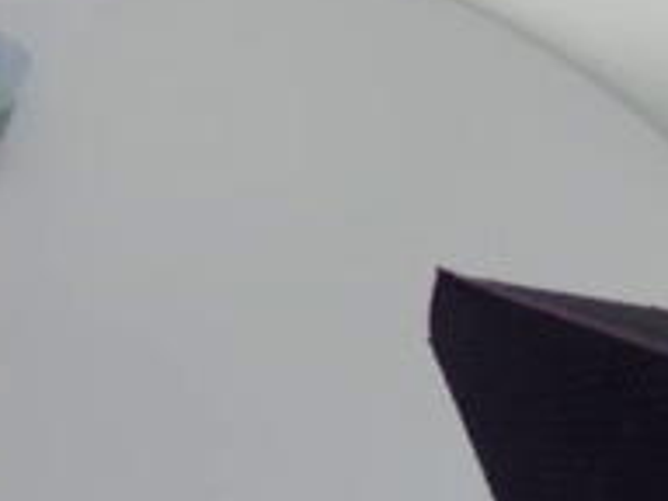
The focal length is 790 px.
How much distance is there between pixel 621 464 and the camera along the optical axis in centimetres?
7.0

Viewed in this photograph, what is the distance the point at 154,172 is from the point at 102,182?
3.1 centimetres

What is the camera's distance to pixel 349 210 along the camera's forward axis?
0.456 m

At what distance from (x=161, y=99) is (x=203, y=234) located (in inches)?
3.88

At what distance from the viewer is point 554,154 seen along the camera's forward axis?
58.5 centimetres

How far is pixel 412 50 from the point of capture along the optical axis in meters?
0.595

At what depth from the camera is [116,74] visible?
44.4 cm

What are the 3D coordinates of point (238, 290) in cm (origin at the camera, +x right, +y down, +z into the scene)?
(-4.6, 2.0, 38.7)

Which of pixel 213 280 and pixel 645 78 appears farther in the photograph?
pixel 645 78

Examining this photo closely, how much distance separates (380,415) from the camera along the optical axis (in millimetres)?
376

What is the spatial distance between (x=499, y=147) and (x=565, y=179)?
0.190 ft

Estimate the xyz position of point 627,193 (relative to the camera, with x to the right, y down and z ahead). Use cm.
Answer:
(23.3, -3.7, 59.8)

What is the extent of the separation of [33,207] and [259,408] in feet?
0.475

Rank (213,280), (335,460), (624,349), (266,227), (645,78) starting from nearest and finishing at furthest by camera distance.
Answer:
1. (624,349)
2. (335,460)
3. (213,280)
4. (266,227)
5. (645,78)

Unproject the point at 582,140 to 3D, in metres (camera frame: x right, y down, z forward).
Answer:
(0.203, -0.081, 0.618)

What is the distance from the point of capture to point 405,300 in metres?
0.429

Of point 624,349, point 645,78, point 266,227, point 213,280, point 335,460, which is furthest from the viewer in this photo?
point 645,78

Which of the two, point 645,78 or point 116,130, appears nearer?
point 116,130

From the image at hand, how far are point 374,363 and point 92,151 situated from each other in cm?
18.3

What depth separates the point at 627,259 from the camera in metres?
0.542

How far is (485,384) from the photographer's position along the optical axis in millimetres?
95

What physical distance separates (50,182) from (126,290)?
0.071 metres

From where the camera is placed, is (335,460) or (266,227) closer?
(335,460)
